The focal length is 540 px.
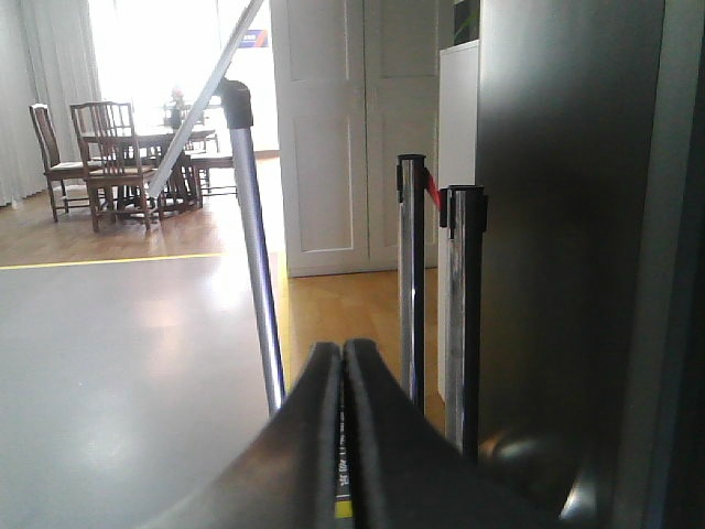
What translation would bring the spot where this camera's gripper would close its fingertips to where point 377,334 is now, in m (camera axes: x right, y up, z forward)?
(0.149, -0.346, 2.046)

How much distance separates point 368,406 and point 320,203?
268.5 centimetres

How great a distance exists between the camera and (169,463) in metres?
1.624

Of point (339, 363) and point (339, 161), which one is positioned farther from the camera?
point (339, 161)

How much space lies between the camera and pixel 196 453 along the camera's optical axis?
166.3 cm

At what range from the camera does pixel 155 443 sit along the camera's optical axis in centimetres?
171.0

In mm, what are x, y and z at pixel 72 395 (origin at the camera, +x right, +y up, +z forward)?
(-977, -566, 2007)

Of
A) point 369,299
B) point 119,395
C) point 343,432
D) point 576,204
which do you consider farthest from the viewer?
point 369,299

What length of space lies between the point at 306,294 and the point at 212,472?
1.102 m

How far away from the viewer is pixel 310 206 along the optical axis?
9.060 ft

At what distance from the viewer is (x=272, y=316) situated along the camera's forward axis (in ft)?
2.160

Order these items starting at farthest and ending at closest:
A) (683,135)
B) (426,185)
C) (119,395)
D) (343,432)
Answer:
1. (119,395)
2. (426,185)
3. (683,135)
4. (343,432)

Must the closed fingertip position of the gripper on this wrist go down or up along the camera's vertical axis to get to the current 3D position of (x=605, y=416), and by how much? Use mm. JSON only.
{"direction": "down", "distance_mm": 214}

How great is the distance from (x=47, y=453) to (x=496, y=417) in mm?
1372

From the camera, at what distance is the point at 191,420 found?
1.816m

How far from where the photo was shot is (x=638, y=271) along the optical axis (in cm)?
67.9

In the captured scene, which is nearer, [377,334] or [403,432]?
[403,432]

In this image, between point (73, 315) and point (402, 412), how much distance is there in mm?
2922

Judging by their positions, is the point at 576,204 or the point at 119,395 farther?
the point at 119,395

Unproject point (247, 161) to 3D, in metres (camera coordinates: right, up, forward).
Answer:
(-0.102, 0.087, 0.603)

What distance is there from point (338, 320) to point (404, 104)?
113.1cm

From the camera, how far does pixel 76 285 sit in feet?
10.061

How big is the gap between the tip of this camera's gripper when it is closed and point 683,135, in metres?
0.634

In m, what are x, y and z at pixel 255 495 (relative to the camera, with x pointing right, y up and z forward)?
(-0.010, -0.030, 0.064)

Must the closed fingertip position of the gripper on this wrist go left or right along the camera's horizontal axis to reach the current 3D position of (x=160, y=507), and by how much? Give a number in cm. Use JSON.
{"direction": "left", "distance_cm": 47.9}

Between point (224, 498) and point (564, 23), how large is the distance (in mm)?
906

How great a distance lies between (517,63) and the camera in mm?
988
